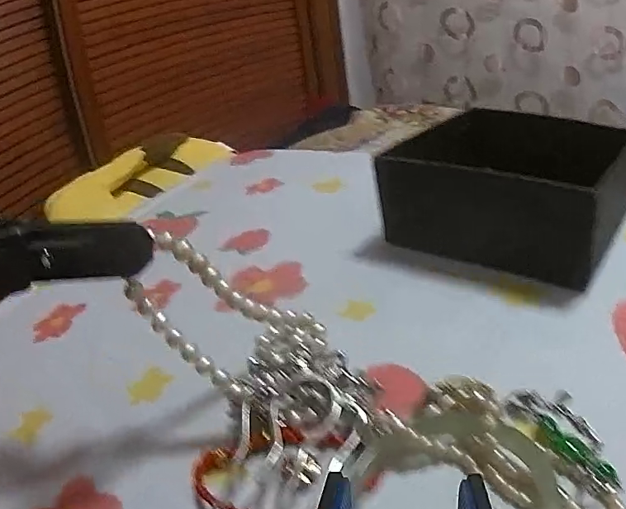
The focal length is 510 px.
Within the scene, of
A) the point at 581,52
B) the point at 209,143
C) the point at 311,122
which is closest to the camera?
the point at 209,143

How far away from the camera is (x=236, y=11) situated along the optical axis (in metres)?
1.16

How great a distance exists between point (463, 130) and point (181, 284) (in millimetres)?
220

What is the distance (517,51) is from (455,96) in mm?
367

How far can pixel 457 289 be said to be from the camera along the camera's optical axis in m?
0.25

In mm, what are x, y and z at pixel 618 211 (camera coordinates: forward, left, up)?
(255, -171, 32)

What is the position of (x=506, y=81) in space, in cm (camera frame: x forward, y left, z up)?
(199.2, -78.2, 77.6)

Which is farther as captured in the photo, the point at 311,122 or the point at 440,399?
the point at 311,122

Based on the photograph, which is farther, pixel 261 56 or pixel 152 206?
pixel 261 56

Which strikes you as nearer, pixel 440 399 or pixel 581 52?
pixel 440 399

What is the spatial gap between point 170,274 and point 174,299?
0.119 ft

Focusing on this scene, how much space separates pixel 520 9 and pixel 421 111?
0.84 m

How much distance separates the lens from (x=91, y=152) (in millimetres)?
935

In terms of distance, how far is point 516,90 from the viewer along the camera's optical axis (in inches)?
78.19

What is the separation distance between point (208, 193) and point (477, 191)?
28.2cm

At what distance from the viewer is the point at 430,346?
218 millimetres

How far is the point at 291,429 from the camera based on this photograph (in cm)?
18.6

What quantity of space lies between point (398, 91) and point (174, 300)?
223.8 cm

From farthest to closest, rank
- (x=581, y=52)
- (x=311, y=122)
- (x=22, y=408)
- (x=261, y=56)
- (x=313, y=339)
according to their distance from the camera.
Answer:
(x=581, y=52), (x=311, y=122), (x=261, y=56), (x=22, y=408), (x=313, y=339)

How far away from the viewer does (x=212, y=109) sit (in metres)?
1.17

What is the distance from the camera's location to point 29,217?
87.9 cm

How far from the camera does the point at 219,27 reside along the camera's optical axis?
3.702ft

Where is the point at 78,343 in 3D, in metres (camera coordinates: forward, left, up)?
(0.289, 0.147, -0.047)
